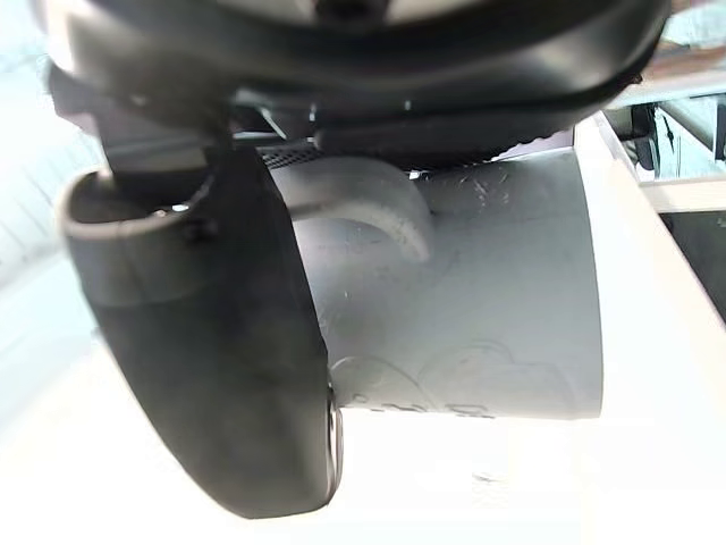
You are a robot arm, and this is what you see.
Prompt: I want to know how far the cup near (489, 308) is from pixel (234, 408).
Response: 5.8 centimetres.

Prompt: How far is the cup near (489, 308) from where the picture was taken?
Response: 8.0 centimetres.

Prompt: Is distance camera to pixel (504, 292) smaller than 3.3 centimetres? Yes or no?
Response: No.

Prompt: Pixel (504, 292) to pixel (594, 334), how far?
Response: 2.2 centimetres.

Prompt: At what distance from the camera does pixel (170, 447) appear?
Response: 6.4 centimetres.

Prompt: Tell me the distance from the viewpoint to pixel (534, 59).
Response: 4.4 centimetres.

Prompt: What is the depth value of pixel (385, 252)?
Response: 8.6 centimetres.

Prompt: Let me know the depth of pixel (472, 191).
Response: 8.6 centimetres.

